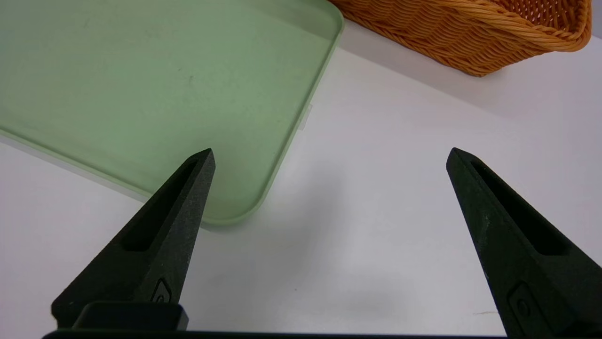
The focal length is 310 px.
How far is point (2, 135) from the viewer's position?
9.05 inches

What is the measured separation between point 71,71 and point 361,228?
0.920 feet

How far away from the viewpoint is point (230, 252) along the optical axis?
0.226 m

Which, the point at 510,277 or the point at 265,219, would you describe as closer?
the point at 510,277

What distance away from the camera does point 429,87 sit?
32.5cm

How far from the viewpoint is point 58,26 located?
0.900ft

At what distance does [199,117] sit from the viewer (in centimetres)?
26.3

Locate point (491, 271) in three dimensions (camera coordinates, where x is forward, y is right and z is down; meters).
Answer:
(0.089, 0.055, 0.029)

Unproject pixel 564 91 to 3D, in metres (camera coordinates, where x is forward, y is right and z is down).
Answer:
(0.360, 0.310, -0.095)

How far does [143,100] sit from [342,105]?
17.9 cm

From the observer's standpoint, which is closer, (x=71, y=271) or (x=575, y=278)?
(x=575, y=278)

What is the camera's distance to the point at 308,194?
0.254 meters

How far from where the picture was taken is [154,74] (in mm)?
272

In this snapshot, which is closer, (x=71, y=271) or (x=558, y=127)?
(x=71, y=271)

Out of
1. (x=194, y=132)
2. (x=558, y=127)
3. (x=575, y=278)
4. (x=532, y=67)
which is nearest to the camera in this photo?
(x=575, y=278)

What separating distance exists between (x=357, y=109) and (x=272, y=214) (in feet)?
0.438

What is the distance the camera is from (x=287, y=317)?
21.5 cm

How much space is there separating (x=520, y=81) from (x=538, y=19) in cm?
6.5

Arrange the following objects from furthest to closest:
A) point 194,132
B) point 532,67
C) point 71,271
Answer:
point 532,67
point 194,132
point 71,271

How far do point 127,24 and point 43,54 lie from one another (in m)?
0.074

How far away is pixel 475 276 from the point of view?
0.250m

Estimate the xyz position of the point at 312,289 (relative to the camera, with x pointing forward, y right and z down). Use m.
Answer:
(0.225, 0.006, 0.087)

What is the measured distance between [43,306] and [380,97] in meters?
0.314
